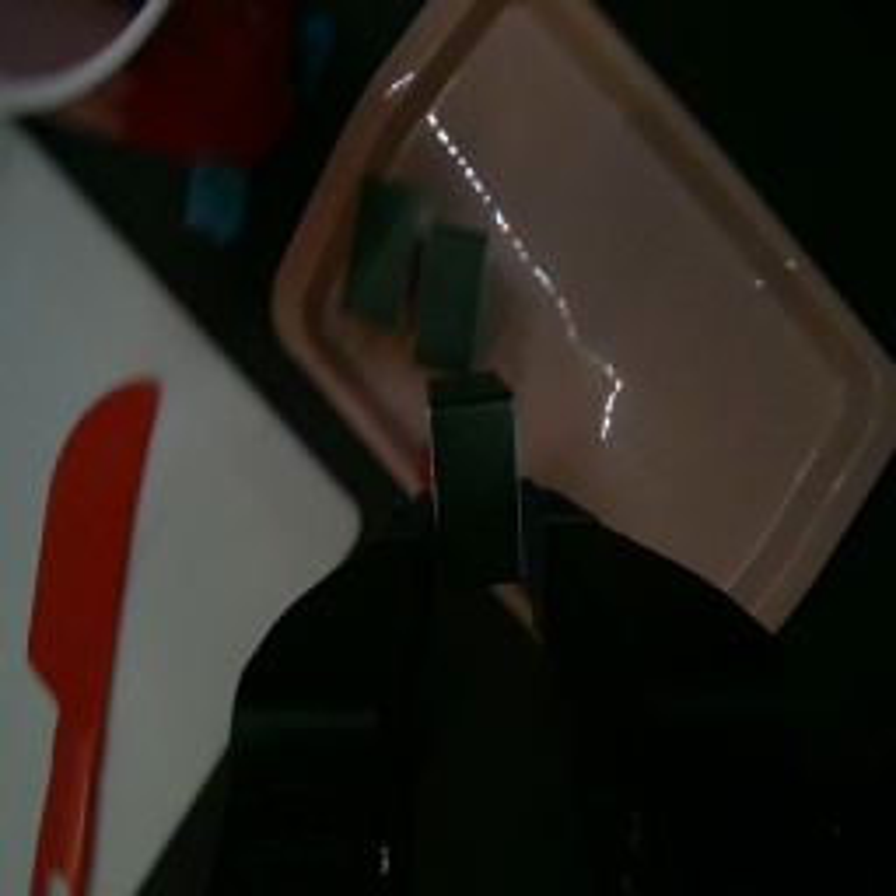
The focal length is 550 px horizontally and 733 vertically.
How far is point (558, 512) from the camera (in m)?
0.120
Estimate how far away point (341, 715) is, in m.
0.070
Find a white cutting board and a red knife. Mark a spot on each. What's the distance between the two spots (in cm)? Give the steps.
White cutting board: at (239, 519), depth ≈ 23.1 cm
Red knife: at (92, 502), depth ≈ 23.4 cm
Difference in the image plane ≈ 6.5 cm
Depth difference = 23.4 - 23.1 = 0.3 cm
Total distance = √(difference in the image plane² + depth difference²) = √(6.5² + 0.3²) = 6.5 cm
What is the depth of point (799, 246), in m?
0.210
